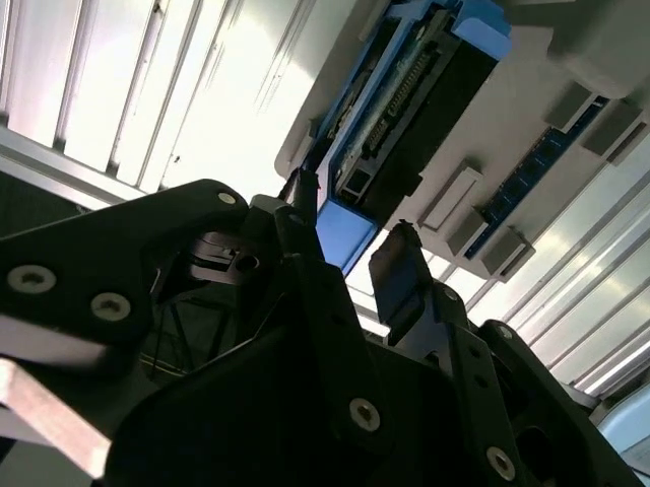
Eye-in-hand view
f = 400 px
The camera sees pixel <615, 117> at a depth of 26.2 cm.
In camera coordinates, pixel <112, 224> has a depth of 7.9 cm.
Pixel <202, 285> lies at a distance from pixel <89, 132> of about 24.7 cm.
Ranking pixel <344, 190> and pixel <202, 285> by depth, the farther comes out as pixel <344, 190>.
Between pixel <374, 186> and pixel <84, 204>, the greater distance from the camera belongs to pixel <84, 204>.
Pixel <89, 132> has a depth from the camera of 28.8 cm.
